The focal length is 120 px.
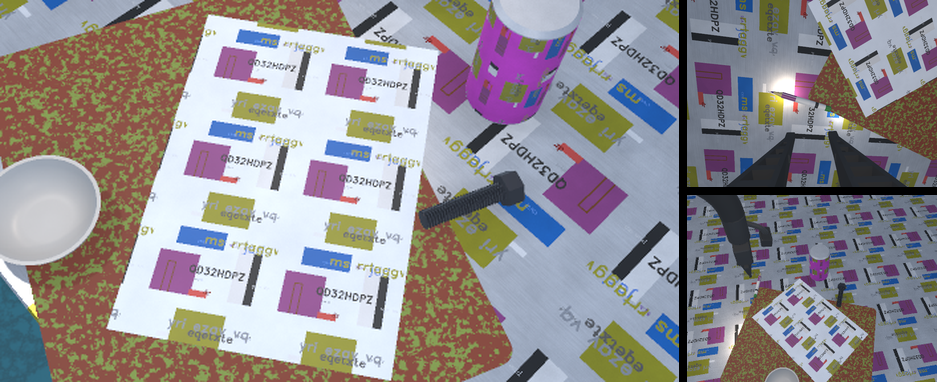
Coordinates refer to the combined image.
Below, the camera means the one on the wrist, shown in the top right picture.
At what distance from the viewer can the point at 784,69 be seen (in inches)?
7.52

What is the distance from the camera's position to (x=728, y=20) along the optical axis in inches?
6.68

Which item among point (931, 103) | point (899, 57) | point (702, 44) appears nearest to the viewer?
point (702, 44)

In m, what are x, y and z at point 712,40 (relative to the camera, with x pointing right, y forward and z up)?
(-0.145, 0.174, 0.078)

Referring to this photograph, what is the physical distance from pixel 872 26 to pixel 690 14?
0.862 ft

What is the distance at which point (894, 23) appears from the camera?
18.7 centimetres

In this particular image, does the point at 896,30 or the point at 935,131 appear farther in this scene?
the point at 935,131

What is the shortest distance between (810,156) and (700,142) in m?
0.197

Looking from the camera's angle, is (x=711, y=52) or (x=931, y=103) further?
(x=931, y=103)

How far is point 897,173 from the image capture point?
25.9 cm

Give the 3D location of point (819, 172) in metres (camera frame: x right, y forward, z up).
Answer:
(0.015, 0.243, -0.162)

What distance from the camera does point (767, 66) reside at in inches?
7.40

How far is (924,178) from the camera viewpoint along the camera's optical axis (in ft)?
0.881

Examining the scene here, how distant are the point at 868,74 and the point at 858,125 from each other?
0.317 feet

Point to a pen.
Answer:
(803,100)

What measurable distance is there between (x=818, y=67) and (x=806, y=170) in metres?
0.204

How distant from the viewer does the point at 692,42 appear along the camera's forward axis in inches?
6.81

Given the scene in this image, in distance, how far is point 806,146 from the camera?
227 mm
